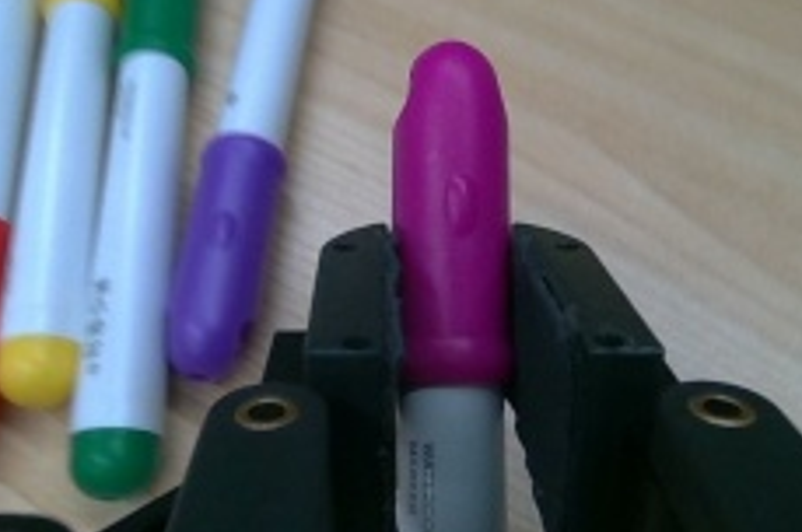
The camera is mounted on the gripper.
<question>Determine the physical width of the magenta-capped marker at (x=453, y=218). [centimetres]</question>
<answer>around 1.6 centimetres</answer>
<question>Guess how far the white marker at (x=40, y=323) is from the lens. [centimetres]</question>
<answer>around 13.1 centimetres</answer>
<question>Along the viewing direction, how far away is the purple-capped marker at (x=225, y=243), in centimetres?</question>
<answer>around 13.6 centimetres</answer>
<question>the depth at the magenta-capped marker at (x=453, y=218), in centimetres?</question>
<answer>around 9.9 centimetres</answer>
